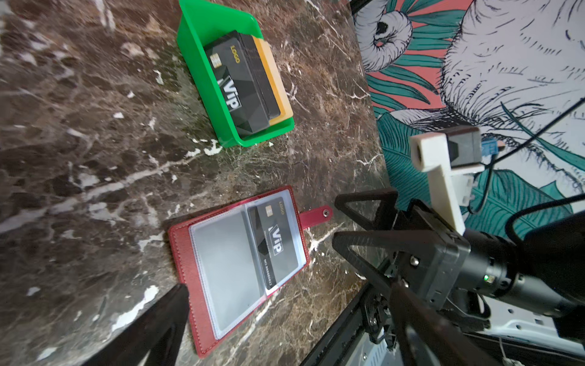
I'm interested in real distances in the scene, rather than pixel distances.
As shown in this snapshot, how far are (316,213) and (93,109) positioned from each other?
0.844ft

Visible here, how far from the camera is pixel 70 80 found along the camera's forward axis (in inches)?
5.68

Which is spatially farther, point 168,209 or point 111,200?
point 168,209

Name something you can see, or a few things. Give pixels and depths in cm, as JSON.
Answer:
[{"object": "credit cards", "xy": [242, 85], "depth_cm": 20.9}, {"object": "green tray", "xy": [193, 66], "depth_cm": 19.9}]

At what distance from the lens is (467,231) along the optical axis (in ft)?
0.65

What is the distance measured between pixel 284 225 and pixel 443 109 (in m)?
0.60

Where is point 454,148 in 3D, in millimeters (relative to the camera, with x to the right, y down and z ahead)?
(144, -23, 175)

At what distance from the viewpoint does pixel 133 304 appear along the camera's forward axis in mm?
147

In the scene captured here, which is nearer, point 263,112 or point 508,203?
point 263,112

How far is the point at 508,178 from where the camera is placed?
1.662ft

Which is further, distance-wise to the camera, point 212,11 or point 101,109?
point 212,11

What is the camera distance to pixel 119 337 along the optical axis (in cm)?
6.5

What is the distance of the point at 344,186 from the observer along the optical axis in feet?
1.33

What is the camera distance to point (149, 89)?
18.0 cm

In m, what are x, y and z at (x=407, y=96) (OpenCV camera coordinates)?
(0.376, -0.233, 0.635)

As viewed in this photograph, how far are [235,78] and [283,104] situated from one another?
59mm

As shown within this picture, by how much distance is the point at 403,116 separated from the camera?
0.65m

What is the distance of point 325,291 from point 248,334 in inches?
5.47
